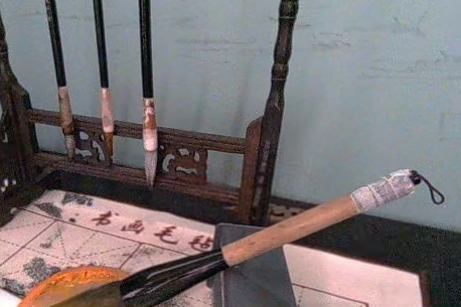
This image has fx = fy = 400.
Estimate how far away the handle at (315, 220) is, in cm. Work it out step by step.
Physical span ≈ 11.1 cm
Edge pixels: (225, 259), (412, 178)
Apparent span = √((412 − 225)² + (259 − 178)²) = 204 px
Depth = focal length × physical span / apparent span = 400 × 11.1 / 204 = 21.8 cm
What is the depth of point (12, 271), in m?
0.345
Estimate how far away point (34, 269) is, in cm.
34.8
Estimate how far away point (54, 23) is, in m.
0.311
